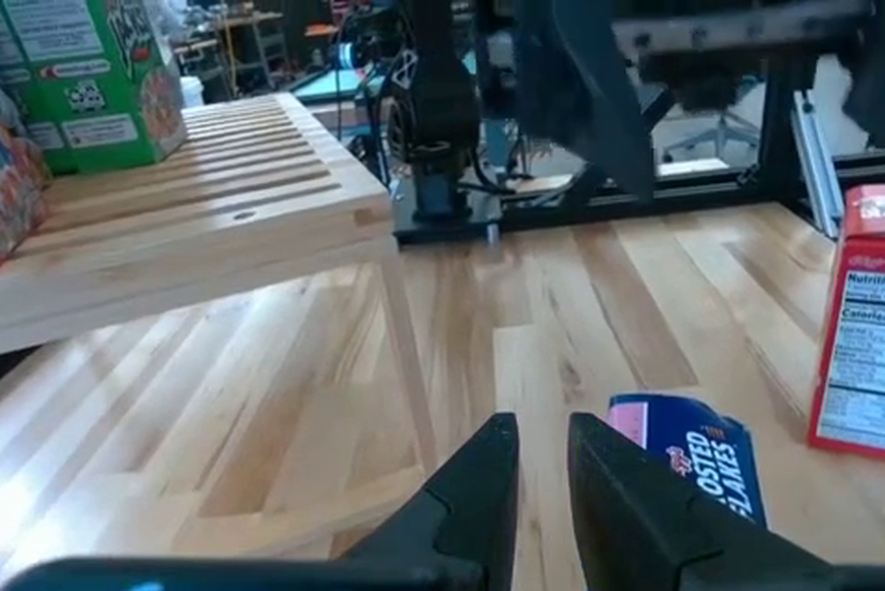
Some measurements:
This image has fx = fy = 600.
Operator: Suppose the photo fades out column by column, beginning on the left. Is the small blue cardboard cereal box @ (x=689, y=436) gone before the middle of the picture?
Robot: no
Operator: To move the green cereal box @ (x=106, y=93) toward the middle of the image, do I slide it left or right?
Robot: right
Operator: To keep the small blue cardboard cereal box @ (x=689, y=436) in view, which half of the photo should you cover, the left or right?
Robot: left
